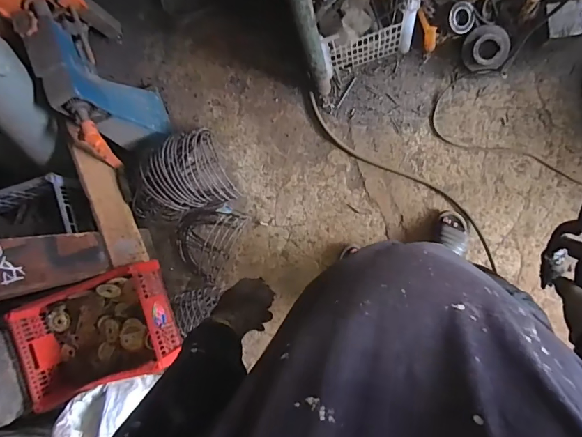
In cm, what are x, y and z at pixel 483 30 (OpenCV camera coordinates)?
(58.0, -56.7, 119.0)

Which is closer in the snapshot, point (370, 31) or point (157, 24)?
point (370, 31)

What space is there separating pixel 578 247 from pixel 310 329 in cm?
47.1

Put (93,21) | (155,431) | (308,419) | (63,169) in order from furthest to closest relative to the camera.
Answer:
1. (93,21)
2. (63,169)
3. (155,431)
4. (308,419)

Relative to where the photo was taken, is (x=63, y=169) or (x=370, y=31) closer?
(x=370, y=31)

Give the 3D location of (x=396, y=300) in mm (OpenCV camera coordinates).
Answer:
(86, 66, 326)

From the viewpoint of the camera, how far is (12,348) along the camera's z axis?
1.218 m

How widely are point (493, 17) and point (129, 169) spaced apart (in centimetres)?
124.2

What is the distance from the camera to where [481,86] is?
124.2 cm

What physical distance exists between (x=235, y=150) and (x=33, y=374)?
36.13 inches

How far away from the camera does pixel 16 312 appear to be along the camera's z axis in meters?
1.226

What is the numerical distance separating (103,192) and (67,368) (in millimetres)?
559

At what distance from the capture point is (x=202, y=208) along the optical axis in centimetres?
136.1

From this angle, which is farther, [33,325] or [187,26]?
[187,26]

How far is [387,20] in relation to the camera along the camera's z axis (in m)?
1.160

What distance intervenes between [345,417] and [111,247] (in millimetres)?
1132

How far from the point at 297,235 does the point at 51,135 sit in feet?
2.618

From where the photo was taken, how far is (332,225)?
1.346m

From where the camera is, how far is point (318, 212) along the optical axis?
1354 millimetres

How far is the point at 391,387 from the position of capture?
0.254 metres

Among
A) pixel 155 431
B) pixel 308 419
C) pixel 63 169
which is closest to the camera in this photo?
pixel 308 419

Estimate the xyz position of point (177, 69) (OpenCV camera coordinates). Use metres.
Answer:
(-0.409, -0.539, 1.463)

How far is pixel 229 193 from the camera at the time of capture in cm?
135.1
